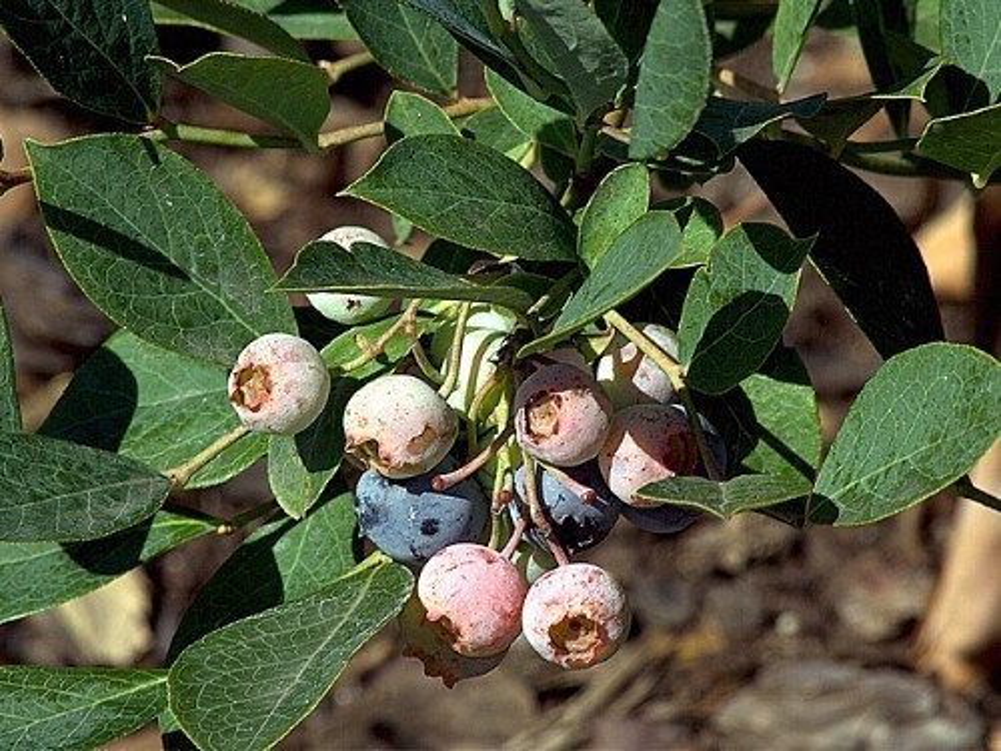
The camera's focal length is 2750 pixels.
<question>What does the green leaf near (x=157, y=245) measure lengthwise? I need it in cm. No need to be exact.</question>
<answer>4 centimetres</answer>
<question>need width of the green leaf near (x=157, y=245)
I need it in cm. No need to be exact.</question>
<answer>2 centimetres</answer>
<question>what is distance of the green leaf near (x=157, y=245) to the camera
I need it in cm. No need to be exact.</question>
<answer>31 centimetres</answer>
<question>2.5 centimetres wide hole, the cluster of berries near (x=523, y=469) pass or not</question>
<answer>Nope</answer>
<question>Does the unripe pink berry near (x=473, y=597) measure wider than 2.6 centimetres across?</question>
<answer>Nope</answer>
